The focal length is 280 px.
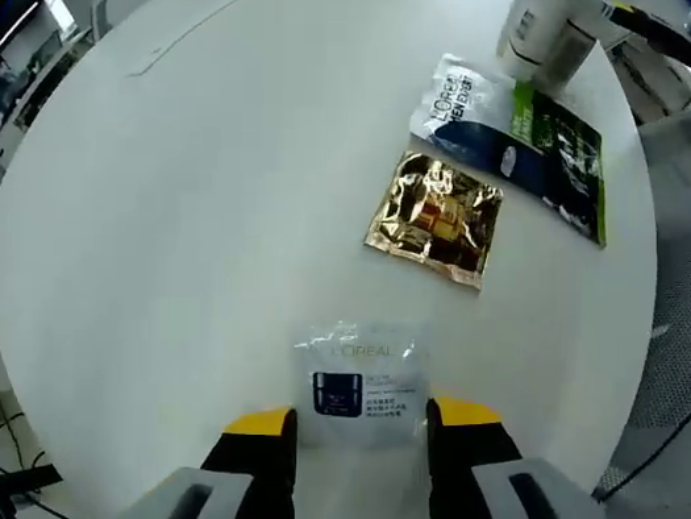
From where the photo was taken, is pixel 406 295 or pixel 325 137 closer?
pixel 406 295

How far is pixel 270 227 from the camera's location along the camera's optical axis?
0.478 feet

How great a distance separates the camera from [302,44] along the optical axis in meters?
0.191

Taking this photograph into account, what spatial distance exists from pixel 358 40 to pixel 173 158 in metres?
0.180

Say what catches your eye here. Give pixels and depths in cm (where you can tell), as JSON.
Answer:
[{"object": "round white table", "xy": [190, 224], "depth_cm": 15.0}, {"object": "gold foil sachet", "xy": [436, 219], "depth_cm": 14.0}, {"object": "dark green sachet", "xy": [562, 161], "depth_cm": 14.5}, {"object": "white tube", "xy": [541, 15]}]

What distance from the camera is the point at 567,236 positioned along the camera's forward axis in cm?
13.5

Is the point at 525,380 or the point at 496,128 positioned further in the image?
the point at 496,128

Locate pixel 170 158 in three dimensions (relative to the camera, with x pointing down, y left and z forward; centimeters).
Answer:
(-7.5, 12.8, 16.5)

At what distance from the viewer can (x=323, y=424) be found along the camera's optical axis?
119 mm

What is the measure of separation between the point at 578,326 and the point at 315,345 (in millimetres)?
156

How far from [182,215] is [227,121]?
7.4 centimetres

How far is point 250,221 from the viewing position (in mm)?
147

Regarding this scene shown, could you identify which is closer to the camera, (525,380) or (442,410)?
(442,410)

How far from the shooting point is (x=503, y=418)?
0.114 meters

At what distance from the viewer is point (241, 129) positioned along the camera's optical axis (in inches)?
6.52

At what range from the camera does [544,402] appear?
0.113m

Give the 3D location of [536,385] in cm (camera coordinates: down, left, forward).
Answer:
(6.8, -10.6, 11.6)

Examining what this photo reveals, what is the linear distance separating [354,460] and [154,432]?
12.6 cm
